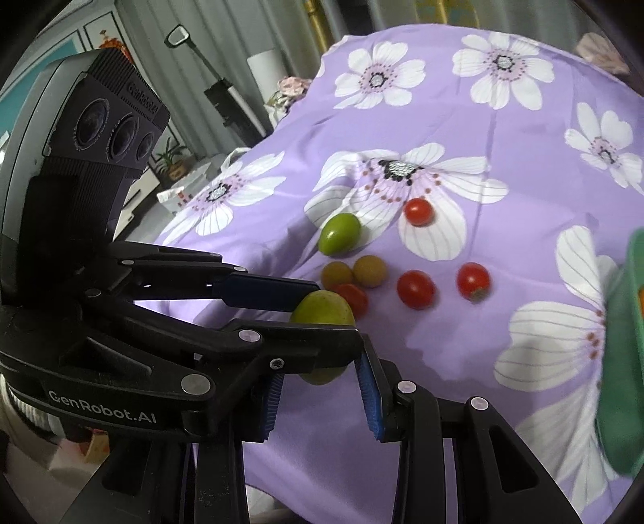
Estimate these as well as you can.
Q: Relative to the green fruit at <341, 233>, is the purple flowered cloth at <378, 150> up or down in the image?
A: Up.
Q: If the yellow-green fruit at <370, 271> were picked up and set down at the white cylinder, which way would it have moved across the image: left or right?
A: Left.
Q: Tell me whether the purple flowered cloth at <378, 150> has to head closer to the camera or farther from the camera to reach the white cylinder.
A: Farther.
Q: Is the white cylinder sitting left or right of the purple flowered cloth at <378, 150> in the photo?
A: Left.
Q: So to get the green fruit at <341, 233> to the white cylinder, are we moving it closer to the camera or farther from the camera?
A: Farther.
